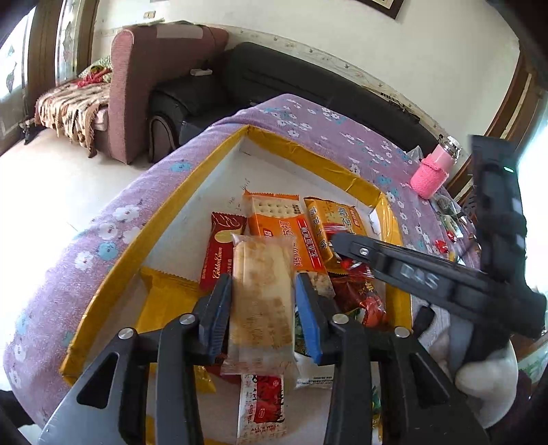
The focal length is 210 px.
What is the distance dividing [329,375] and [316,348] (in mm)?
87

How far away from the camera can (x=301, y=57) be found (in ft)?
4.070

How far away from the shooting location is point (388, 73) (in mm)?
1107

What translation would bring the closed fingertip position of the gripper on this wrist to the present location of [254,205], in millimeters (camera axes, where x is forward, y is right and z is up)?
(68, -9, 53)

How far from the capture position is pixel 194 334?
0.073 meters

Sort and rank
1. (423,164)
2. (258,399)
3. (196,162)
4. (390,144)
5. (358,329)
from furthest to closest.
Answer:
(390,144)
(423,164)
(196,162)
(258,399)
(358,329)

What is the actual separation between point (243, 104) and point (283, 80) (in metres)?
0.338

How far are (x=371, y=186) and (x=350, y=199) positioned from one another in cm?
3.6

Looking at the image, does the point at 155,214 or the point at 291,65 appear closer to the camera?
the point at 155,214

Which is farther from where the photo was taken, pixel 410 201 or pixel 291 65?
pixel 291 65

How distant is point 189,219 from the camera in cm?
18.2

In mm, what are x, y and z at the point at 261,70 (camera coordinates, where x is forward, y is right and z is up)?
(1210, -14, 1095)

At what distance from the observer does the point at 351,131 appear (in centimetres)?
54.5

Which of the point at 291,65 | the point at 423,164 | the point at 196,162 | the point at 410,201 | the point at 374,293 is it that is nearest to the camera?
the point at 374,293

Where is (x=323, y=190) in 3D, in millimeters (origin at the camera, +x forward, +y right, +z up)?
(284, 83, 48)

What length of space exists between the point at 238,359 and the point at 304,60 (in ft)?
5.920

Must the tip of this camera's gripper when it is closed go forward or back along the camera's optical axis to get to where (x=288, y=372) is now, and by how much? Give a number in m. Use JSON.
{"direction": "back", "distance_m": 0.039}

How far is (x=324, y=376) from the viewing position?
12.0cm

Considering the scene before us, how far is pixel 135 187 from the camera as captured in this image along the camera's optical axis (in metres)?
0.188

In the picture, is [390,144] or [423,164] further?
[390,144]

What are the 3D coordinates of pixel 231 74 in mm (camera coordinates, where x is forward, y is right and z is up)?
(1248, -235, 1093)

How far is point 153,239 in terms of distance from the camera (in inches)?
5.52

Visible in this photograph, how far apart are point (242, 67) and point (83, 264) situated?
5.245ft

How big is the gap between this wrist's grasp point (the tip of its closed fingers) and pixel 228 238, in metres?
0.058

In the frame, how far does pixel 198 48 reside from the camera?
3.303ft

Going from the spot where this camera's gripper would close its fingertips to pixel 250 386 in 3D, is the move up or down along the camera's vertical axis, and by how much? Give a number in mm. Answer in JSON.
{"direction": "down", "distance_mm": 67}

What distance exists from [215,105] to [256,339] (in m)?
1.411
